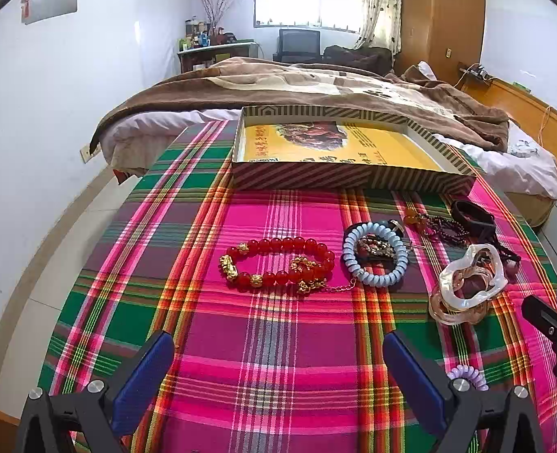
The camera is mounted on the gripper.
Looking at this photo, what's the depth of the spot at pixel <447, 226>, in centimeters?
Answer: 23.2 centimetres
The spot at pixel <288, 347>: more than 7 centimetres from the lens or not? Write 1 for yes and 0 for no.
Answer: 1
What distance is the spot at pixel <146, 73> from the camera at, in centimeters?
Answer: 153.9 centimetres
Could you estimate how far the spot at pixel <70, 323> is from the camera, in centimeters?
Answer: 14.2 centimetres
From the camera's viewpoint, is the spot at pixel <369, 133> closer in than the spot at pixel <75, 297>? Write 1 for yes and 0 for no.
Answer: 0
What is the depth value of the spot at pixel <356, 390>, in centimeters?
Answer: 12.0 centimetres
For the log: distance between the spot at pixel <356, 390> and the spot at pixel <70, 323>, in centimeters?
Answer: 22.4 centimetres
